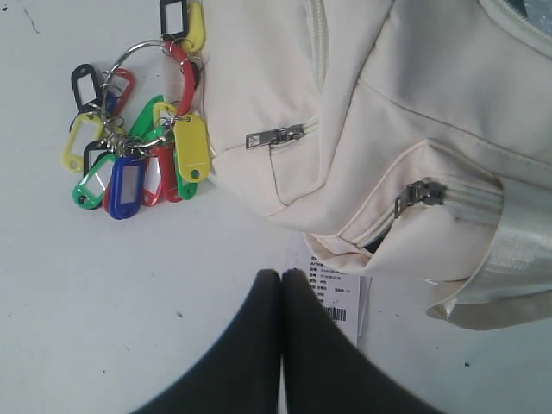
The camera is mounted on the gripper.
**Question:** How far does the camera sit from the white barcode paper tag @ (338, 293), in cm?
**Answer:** The depth is 31.6 cm.

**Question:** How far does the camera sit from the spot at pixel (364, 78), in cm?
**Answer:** The depth is 17.1 cm.

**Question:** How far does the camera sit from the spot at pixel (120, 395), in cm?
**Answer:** The depth is 29.3 cm.

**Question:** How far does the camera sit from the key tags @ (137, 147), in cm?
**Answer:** The depth is 31.9 cm.

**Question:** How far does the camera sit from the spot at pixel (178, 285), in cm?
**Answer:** The depth is 31.7 cm.

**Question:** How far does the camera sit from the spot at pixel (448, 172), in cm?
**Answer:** The depth is 17.5 cm.

